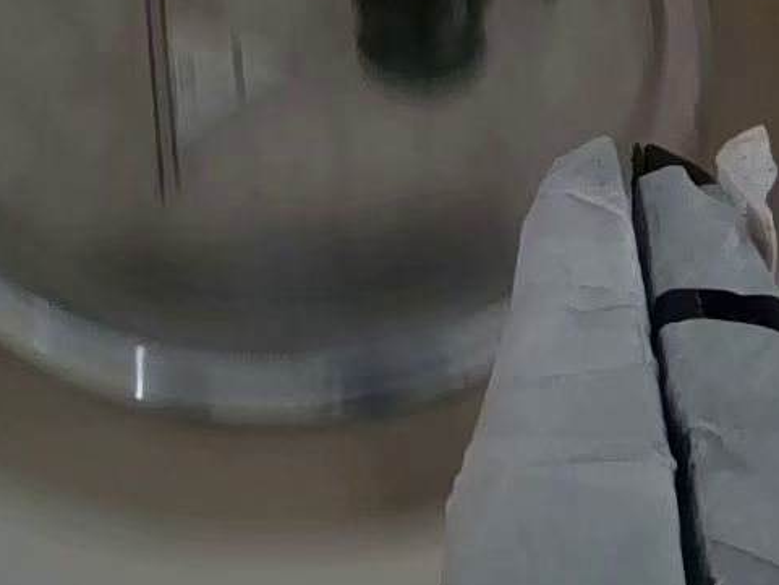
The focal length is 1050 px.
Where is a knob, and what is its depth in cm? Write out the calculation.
Position in the image: (421, 2)
Opposite edges: (352, 2), (486, 14)
Size in pixels = sqrt((486 - 352)^2 + (14 - 2)^2) = 135 px
Actual size: about 3.9 cm
Distance from the camera = focal length * actual size / size in pixels = 1050 * 3.9 / 135 = 30.3 cm
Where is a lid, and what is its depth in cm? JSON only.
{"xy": [234, 123], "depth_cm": 30.6}
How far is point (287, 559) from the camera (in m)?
0.253
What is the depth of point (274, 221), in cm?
29.3
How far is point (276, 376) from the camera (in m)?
0.267
